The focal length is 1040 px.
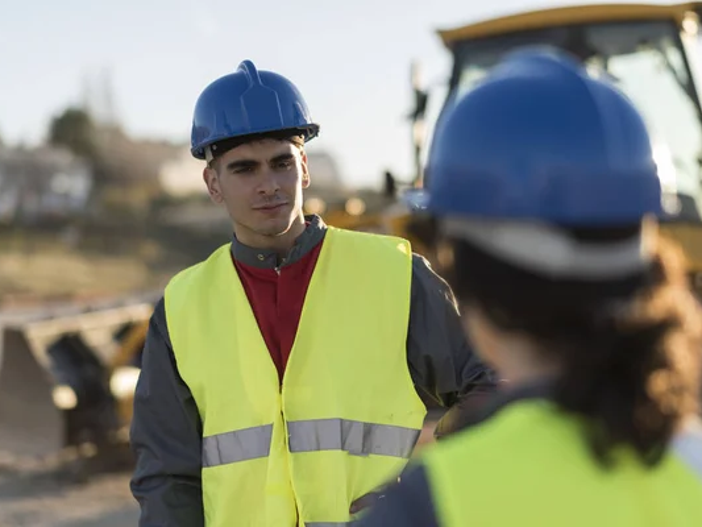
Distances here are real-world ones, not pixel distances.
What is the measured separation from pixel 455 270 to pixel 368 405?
120 centimetres

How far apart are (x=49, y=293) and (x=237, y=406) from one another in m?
30.1

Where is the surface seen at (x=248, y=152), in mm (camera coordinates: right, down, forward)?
(-264, -286, 2670)

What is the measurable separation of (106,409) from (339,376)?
497 cm

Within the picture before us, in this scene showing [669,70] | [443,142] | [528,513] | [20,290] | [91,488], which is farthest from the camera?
[20,290]

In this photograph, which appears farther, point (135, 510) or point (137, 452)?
point (135, 510)

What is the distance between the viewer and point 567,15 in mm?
5998

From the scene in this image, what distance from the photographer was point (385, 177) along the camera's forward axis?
6413mm

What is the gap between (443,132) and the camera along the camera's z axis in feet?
4.06

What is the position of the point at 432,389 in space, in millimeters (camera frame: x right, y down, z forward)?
(192, 296, 2444)

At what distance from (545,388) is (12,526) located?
5777 millimetres

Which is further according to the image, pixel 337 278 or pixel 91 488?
pixel 91 488

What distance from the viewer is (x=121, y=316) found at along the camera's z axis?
7788mm

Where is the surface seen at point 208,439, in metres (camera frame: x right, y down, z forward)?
(-0.32, 0.40, 2.36)

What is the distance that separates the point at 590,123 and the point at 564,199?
0.09m

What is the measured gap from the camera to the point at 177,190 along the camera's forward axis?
52042 millimetres

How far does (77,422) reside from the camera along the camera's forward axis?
6894mm

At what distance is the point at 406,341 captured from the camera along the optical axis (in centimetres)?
241

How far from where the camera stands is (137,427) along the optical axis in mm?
2403

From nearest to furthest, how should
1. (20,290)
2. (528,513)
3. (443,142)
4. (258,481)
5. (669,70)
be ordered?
1. (528,513)
2. (443,142)
3. (258,481)
4. (669,70)
5. (20,290)

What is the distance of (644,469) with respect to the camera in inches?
41.7

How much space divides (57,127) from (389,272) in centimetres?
5051

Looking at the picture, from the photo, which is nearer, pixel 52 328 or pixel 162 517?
pixel 162 517
